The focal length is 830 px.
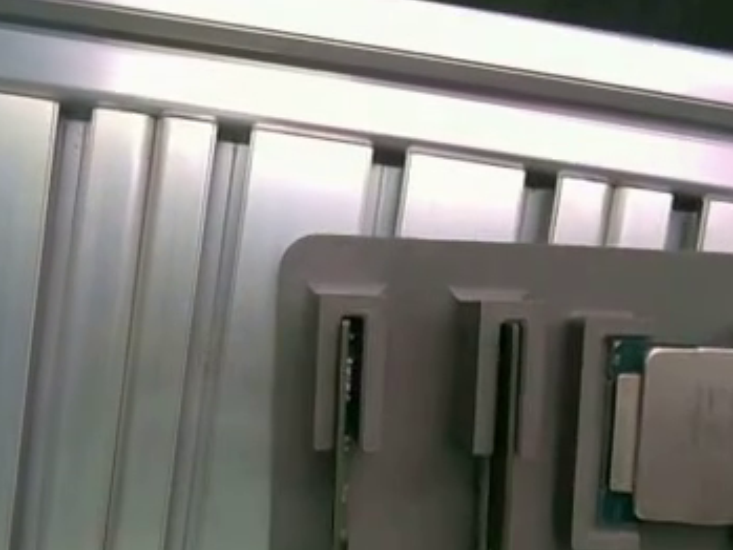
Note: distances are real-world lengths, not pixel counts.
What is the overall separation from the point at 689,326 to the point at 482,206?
61mm

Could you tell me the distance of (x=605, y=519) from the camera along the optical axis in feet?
0.656

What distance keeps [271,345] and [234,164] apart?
4.7cm

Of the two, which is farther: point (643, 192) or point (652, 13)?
point (652, 13)

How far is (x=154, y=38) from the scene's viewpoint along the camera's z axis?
0.691 feet

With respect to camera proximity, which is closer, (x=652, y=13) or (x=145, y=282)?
(x=145, y=282)

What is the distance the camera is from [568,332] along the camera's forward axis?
8.31 inches

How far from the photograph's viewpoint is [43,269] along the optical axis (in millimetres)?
206

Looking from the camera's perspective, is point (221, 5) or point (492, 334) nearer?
point (492, 334)

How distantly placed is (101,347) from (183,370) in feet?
0.071

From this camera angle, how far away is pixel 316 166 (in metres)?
0.213

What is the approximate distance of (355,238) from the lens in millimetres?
208

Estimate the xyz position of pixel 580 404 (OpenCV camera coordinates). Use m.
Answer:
(0.052, 0.032, 0.202)

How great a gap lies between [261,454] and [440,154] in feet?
0.293

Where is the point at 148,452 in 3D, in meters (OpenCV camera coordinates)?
(-0.056, 0.046, 0.207)

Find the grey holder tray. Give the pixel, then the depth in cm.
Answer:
(444,288), 20.9 cm

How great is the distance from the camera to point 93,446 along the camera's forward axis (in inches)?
8.10

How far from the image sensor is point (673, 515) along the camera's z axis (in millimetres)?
199

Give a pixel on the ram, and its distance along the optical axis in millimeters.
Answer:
(339, 467), 185 millimeters
